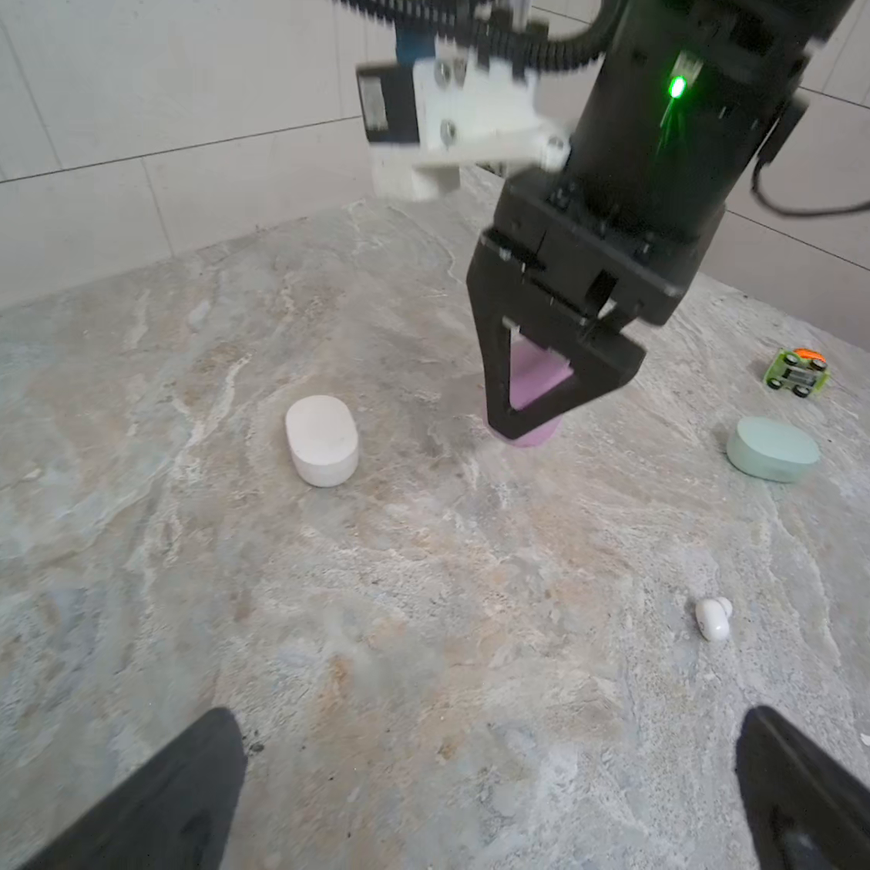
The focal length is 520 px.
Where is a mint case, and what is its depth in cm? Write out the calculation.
Position in the image: (773, 445)
Edge pixels: (727, 437), (816, 463)
Apparent size = sqrt((816 - 727)^2 + (463 - 437)^2) = 93 px
Physical size ≈ 6.1 cm
Depth = focal length * physical size / apparent size = 520 * 6.1 / 93 = 34.1 cm
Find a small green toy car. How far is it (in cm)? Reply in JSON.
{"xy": [799, 372], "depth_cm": 44.6}
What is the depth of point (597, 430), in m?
0.371
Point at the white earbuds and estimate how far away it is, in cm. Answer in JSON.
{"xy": [711, 617], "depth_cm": 27.6}
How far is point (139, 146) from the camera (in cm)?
44.3
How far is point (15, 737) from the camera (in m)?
0.205
